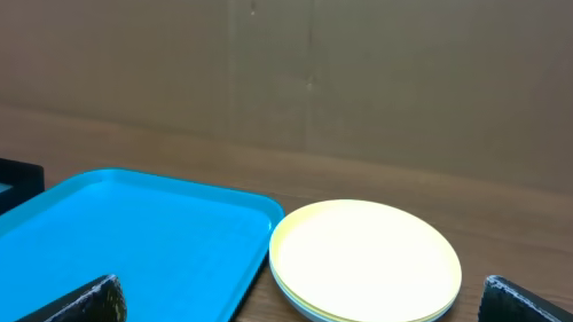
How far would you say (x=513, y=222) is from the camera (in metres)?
0.47

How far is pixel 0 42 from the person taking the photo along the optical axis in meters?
0.81

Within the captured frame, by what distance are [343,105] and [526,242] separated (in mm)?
325

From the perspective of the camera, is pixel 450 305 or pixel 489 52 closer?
pixel 450 305

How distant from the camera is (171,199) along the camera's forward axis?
1.620ft

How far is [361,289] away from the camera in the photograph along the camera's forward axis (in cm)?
34.6

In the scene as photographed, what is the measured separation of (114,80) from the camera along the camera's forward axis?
0.74m

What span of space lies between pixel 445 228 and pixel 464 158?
179 millimetres

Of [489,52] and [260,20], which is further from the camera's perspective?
[260,20]

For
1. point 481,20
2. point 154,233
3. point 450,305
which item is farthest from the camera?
point 481,20

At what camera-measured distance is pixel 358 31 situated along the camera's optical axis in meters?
0.56

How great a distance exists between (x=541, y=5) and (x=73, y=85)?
0.84 m

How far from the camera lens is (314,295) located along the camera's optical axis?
0.34 m

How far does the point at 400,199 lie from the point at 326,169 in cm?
13.4

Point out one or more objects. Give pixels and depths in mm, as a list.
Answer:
- pale yellow top plate [367, 262]: 378 mm

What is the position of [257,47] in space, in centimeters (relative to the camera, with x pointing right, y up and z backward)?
(-4.8, 19.0, -62.2)

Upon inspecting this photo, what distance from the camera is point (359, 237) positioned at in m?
0.41

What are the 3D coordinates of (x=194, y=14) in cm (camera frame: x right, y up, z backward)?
(-15.7, 25.0, -63.7)
